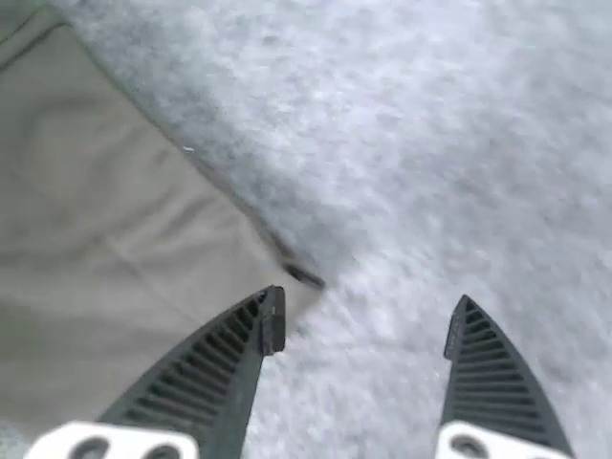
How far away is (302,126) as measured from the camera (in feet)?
0.629

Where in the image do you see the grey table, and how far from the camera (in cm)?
[459,125], 19.0 cm

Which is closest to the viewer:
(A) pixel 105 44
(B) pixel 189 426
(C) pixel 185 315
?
(B) pixel 189 426

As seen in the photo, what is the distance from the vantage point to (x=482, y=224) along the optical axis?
7.99 inches

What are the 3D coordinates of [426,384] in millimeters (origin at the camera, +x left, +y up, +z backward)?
(-57, -79, -222)

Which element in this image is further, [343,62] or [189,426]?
[343,62]

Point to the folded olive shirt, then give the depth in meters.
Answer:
[106,220], 0.196 meters

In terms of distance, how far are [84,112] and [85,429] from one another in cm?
15.1

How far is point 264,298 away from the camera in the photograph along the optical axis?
0.415ft

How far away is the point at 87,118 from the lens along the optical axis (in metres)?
0.185

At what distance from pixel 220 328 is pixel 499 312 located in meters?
0.156

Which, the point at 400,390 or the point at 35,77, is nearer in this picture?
the point at 35,77

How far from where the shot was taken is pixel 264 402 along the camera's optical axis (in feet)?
0.727

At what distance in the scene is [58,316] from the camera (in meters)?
0.206

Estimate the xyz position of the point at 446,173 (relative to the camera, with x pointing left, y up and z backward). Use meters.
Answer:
(-0.060, 0.026, -0.196)

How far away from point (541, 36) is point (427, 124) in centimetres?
5.8

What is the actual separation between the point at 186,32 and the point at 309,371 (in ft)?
0.543

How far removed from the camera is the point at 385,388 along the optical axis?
0.728 ft

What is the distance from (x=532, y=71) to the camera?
0.185 meters
